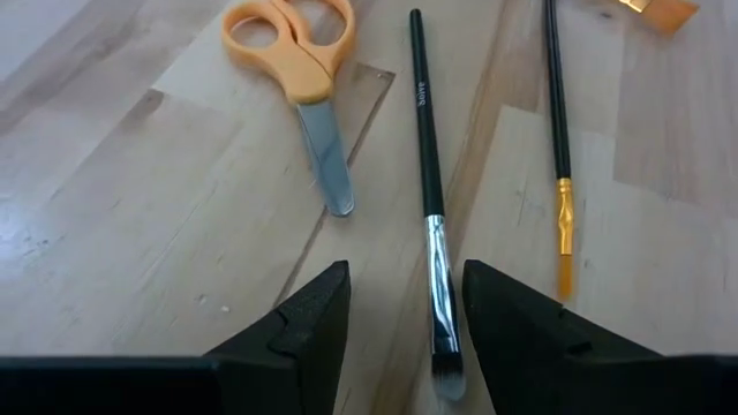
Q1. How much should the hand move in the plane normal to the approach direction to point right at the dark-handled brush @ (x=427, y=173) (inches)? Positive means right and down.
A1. [+0.3, -0.9]

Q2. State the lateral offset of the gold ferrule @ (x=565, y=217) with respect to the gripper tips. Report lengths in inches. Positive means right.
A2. +2.1

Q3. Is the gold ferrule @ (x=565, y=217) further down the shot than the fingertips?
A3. no

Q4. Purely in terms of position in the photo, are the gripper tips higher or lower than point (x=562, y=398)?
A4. higher

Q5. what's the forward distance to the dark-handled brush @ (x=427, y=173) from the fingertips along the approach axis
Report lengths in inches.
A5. 1.1

